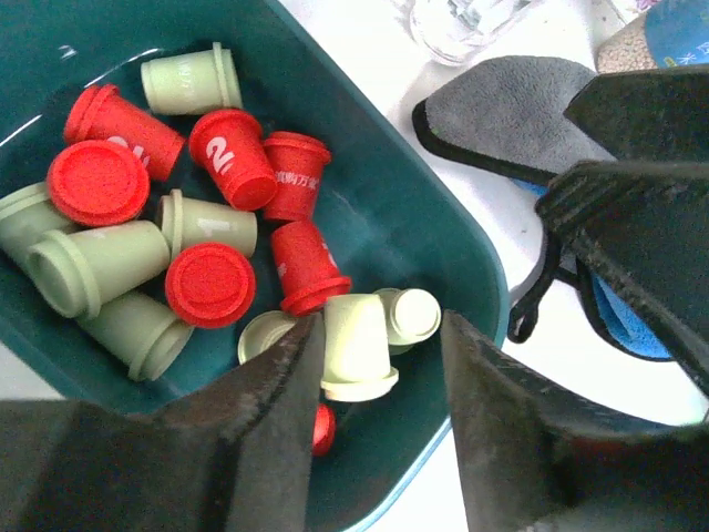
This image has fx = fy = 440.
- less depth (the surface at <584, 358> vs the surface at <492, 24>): The surface at <492, 24>.
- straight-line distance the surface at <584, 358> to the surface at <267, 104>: 26 centimeters.
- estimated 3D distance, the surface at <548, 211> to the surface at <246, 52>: 19 centimeters.
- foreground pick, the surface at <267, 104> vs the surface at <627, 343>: The surface at <267, 104>.
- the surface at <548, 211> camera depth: 8 centimeters.
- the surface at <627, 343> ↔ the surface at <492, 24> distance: 22 centimeters.
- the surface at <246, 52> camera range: 22 centimeters.
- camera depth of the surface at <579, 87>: 25 centimeters.
